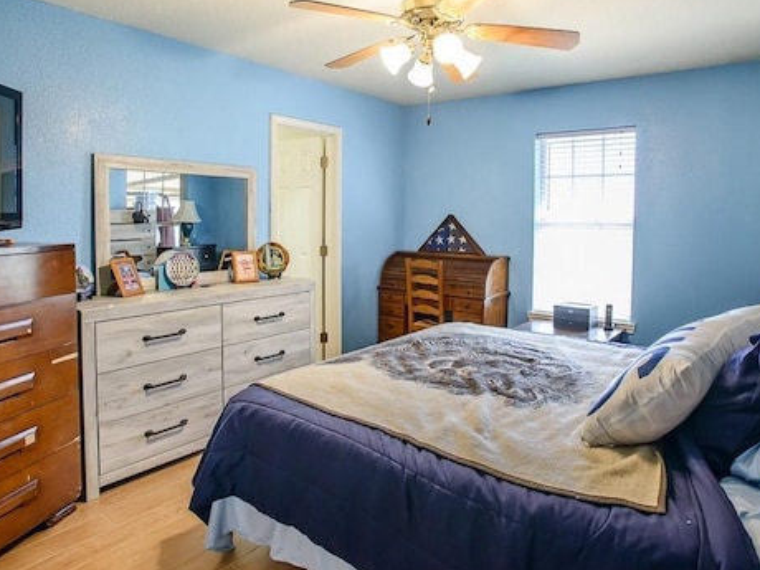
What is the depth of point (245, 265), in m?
3.385
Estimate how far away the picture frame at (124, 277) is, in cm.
276.8
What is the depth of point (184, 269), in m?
3.094
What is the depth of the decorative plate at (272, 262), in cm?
351.0
